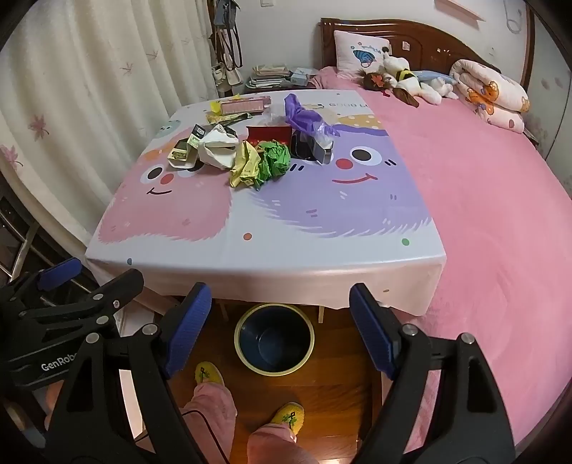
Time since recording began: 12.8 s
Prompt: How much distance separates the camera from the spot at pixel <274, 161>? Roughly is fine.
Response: That's 377 mm.

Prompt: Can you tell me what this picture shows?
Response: A bedroom seen from above, with crumpled packets on a table with a cartoon-face cover, a bed with soft toys beside it, an empty bin on the wooden floor, and black gripper parts in the foreground.

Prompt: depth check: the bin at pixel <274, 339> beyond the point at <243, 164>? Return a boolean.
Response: True

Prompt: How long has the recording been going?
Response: The recording has been going for 12.8 seconds.

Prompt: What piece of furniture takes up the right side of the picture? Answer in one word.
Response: Bed

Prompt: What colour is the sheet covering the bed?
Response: The sheet on the bed is pink.

